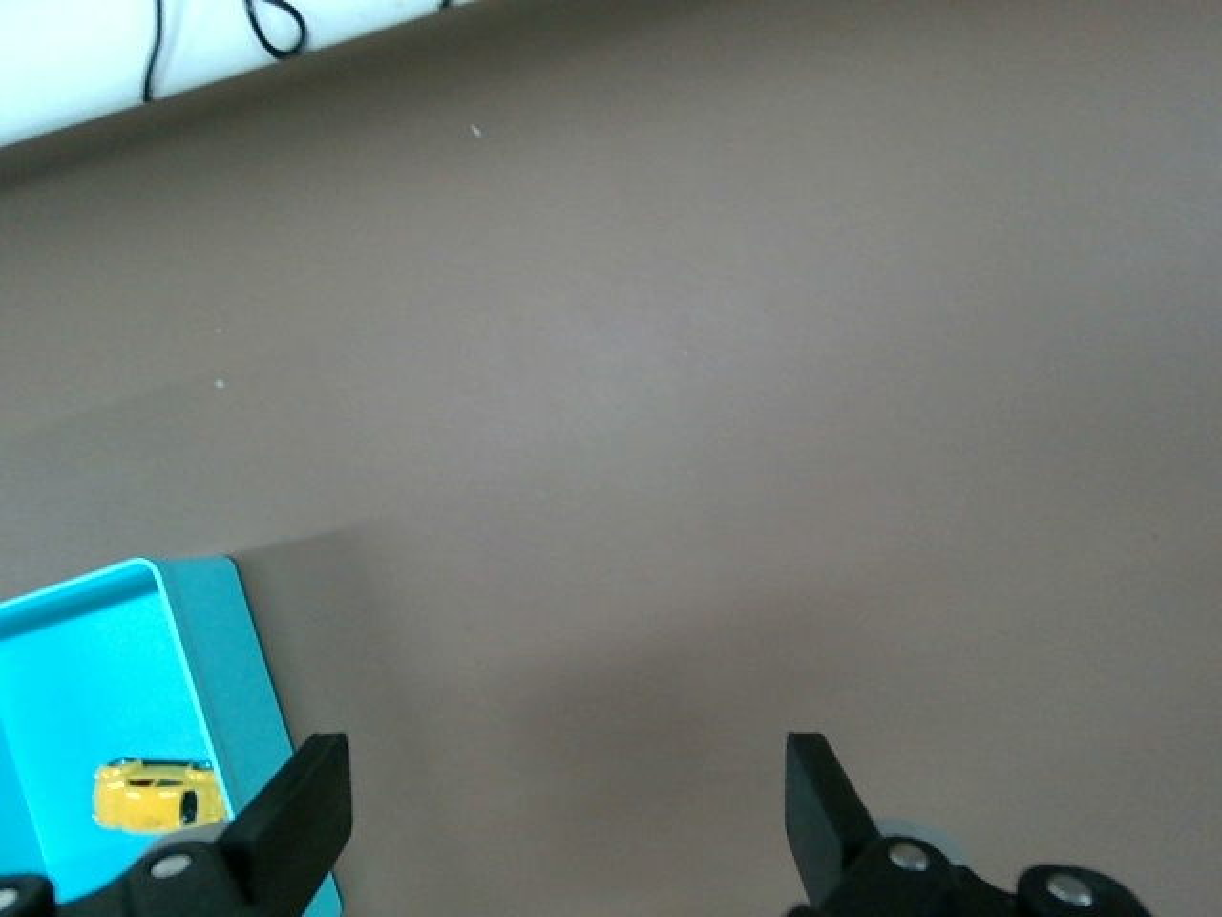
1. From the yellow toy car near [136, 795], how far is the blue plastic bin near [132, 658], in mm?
Approximately 105 mm
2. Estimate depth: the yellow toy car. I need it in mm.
Approximately 558 mm
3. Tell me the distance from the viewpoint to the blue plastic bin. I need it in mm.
Approximately 593 mm
